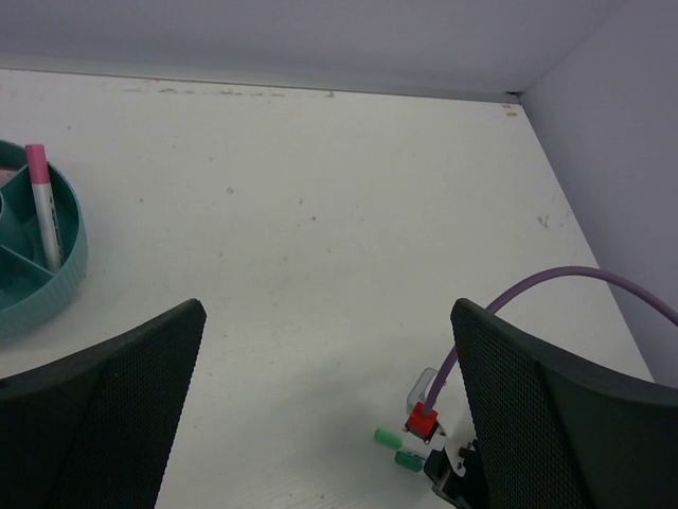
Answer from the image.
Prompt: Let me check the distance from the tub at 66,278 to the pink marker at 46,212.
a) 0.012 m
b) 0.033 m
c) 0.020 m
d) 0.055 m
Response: d) 0.055 m

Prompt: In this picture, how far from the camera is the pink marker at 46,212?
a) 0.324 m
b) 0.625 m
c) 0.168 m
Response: a) 0.324 m

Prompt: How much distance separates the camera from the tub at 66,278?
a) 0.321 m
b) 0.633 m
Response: a) 0.321 m

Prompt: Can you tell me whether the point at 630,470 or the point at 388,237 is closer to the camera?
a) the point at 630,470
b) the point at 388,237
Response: a) the point at 630,470

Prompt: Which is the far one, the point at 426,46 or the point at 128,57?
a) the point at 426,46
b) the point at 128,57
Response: a) the point at 426,46

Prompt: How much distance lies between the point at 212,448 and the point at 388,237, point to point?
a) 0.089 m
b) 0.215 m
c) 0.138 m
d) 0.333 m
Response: d) 0.333 m

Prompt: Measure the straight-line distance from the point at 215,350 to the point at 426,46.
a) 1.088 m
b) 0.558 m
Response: b) 0.558 m

